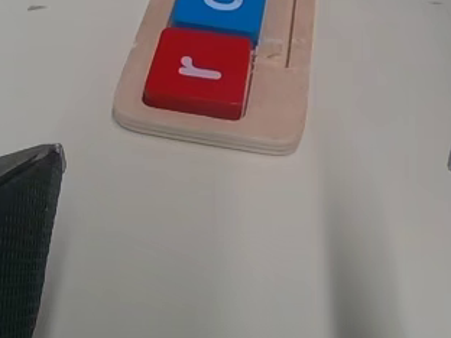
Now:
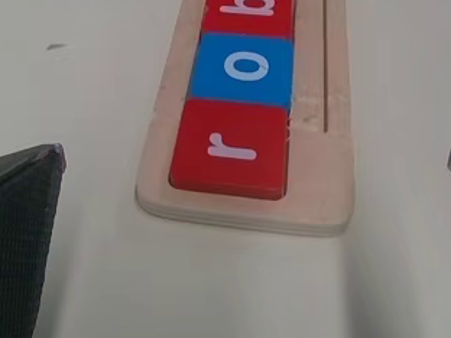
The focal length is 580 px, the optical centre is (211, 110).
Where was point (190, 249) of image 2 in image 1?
[153, 163]
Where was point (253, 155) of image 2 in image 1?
[218, 75]
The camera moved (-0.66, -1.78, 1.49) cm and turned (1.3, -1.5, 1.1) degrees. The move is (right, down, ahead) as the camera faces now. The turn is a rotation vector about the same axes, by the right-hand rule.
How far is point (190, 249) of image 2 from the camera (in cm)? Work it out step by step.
Match in image 1: (153, 163)
Lens distortion: small
Without the rotation = (153, 163) rotated by (-1.3, 1.5, -1.1) degrees = (169, 177)
Shift in y = 177 - 249 = -72 px
Pixels from centre = 177 - 110 = 67 px
Depth = (focal length · move down - pixels from centre · move ahead) / shift = (580 · (-1.78) - 67 · 1.49) / (-72) = (-1032.4 - 99.83) / (-72) = -1132.23 / (-72) = 15.7 cm
